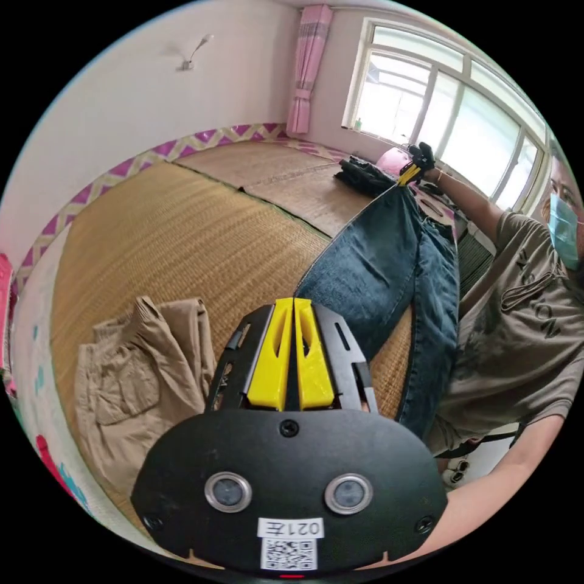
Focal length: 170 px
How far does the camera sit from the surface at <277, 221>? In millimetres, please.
581

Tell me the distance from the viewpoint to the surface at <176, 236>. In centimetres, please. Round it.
50

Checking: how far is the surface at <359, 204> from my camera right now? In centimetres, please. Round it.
76

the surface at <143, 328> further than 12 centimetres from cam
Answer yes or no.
yes

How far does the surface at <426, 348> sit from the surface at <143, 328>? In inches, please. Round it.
26

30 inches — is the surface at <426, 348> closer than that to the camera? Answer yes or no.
yes

